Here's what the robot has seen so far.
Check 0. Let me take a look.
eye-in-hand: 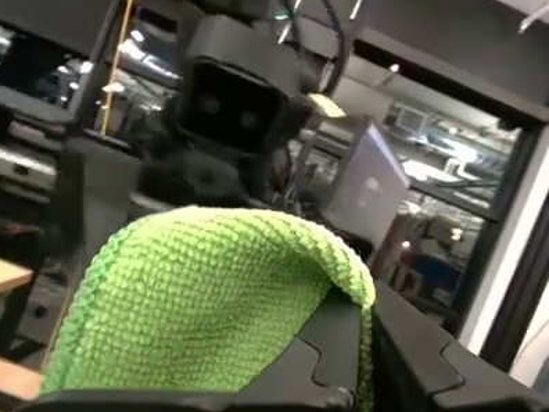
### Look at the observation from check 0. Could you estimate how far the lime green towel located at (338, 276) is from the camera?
Approx. 9 centimetres

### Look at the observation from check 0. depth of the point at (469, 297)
Approx. 330 centimetres

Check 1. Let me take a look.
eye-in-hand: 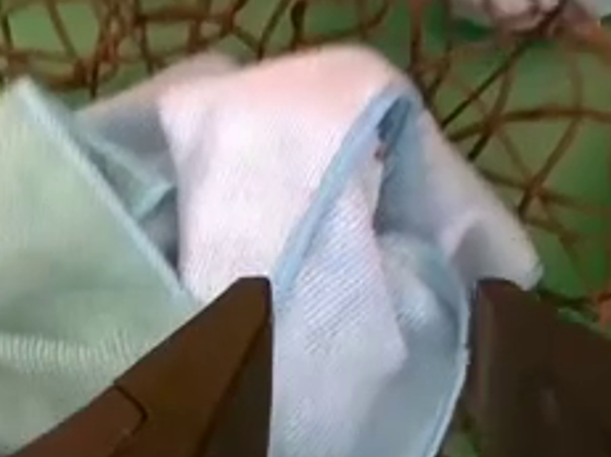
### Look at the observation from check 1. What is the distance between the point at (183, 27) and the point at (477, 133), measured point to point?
Approx. 12 centimetres

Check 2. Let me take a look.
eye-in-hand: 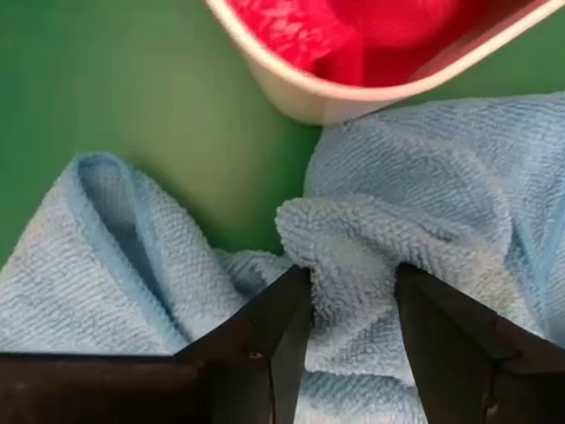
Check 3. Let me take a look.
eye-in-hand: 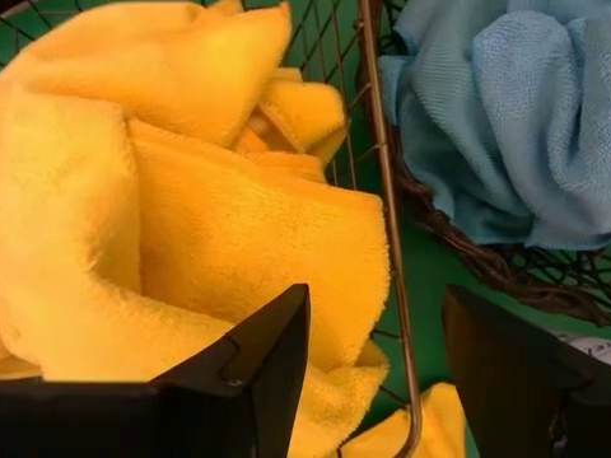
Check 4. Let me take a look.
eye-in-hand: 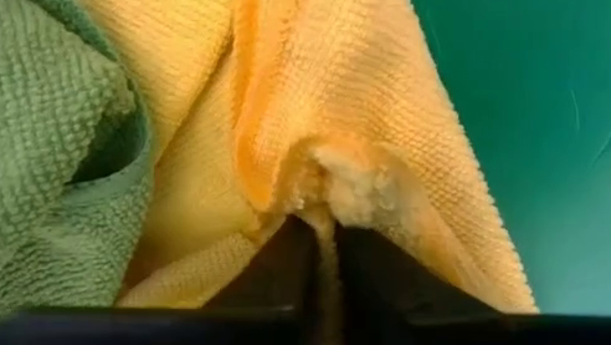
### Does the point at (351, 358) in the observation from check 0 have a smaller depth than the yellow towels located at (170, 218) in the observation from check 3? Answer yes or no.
Yes

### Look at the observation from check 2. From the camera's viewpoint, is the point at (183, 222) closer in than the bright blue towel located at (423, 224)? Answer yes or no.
No

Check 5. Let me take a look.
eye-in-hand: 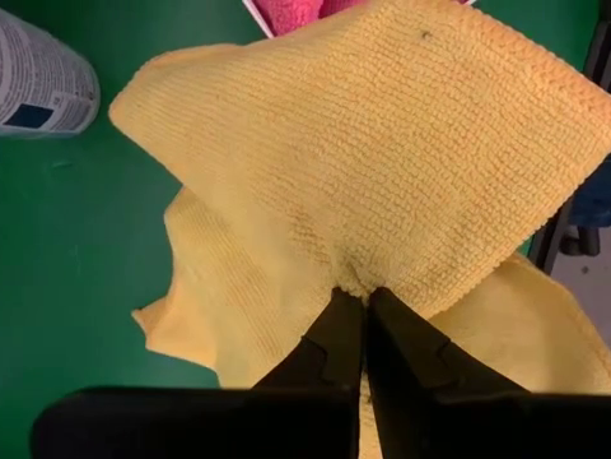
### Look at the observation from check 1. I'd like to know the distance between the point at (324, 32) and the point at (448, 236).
Approx. 9 centimetres

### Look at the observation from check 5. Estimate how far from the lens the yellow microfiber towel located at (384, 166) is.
Approx. 11 centimetres

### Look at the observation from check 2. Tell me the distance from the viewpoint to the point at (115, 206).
Approx. 13 centimetres

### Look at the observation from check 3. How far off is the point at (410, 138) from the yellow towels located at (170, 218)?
Approx. 15 centimetres

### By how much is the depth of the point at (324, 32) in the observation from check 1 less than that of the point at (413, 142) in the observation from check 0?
304 centimetres

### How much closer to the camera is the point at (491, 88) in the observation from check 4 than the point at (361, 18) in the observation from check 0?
304 centimetres

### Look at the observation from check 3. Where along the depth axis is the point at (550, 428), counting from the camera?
Approx. 6 centimetres

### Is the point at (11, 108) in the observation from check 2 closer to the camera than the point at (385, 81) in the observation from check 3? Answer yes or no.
Yes

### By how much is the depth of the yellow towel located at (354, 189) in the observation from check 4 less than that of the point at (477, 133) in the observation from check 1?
22 centimetres

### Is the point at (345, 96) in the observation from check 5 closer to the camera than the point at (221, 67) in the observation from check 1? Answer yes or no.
Yes

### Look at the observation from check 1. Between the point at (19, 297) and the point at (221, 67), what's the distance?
Approx. 12 centimetres

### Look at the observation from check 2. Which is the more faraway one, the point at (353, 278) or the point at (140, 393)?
The point at (353, 278)

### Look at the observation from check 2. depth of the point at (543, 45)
Approx. 14 centimetres

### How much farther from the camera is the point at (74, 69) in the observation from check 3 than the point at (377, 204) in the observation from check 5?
5 centimetres

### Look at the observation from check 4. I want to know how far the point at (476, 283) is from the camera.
Approx. 9 centimetres

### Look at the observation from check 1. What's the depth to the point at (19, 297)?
Approx. 22 centimetres

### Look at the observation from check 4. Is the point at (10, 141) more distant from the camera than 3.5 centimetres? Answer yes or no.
Yes

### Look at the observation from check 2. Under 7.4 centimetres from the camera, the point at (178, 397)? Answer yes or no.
Yes

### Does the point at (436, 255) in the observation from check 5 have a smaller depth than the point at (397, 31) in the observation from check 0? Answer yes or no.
Yes

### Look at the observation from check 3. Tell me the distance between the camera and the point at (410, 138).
Approx. 24 centimetres

